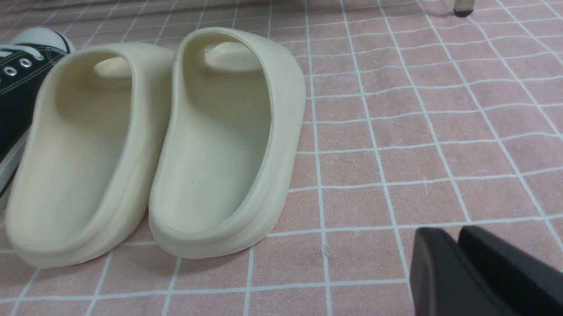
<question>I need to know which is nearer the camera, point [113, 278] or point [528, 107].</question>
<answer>Point [113, 278]</answer>
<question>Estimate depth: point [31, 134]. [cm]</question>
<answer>30.3 cm</answer>
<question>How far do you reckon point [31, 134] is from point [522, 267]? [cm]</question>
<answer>32.7 cm</answer>
